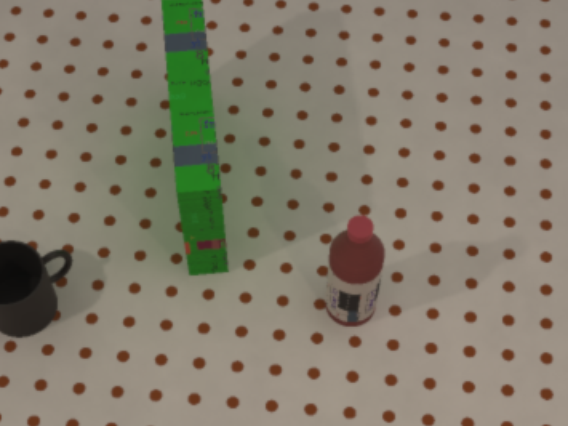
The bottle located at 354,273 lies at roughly 1.35m from the camera.
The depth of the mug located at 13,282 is 1.50m.
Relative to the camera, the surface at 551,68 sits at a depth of 1.68m.
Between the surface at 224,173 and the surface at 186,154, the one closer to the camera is the surface at 186,154.
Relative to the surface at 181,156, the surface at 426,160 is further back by 0.25m.
